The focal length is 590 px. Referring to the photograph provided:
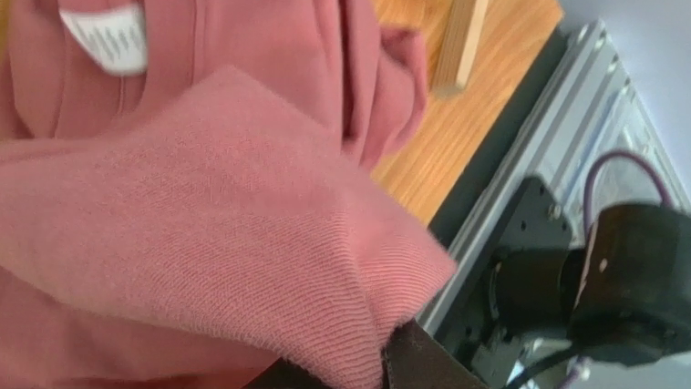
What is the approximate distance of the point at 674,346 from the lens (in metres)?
0.304

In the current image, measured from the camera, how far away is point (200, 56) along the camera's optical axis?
260 millimetres

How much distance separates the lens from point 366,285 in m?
0.101

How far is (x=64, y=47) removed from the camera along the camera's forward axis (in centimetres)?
25.1

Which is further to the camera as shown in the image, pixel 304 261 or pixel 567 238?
pixel 567 238

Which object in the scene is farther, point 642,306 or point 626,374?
point 626,374

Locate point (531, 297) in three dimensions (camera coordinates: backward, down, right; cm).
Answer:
(-37.7, 6.7, 12.1)

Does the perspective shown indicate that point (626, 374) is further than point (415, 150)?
Yes

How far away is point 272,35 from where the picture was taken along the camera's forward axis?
26.6cm

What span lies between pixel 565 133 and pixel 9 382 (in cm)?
45.1

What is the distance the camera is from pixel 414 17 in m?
0.406

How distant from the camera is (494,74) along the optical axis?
0.458 meters

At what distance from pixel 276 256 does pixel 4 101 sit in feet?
0.637

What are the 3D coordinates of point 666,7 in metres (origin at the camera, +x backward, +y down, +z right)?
(-0.533, -0.172, 0.295)

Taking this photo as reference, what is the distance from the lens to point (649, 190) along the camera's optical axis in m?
0.593

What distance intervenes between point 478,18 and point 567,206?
0.597ft

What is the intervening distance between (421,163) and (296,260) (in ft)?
0.986

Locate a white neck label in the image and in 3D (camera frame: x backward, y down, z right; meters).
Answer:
(108, 37), at (-0.254, -0.065, -0.099)
